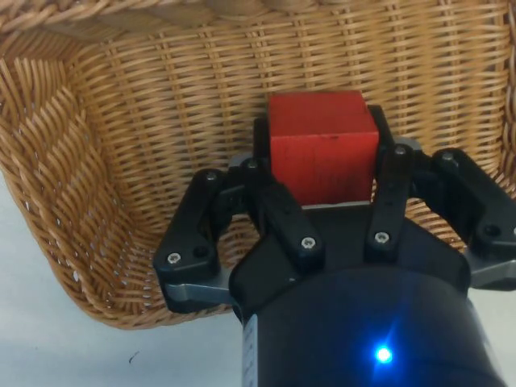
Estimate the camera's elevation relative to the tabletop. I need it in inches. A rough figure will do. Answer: 11 inches
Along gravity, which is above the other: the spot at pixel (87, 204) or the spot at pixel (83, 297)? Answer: the spot at pixel (83, 297)
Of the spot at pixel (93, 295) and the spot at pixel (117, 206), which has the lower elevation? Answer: the spot at pixel (117, 206)
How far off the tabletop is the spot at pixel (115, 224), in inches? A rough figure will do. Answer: 1 inch
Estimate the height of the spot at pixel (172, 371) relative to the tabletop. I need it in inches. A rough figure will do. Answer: 0 inches
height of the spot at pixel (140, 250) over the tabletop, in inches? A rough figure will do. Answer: 1 inch
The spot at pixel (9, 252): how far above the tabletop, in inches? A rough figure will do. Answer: 0 inches
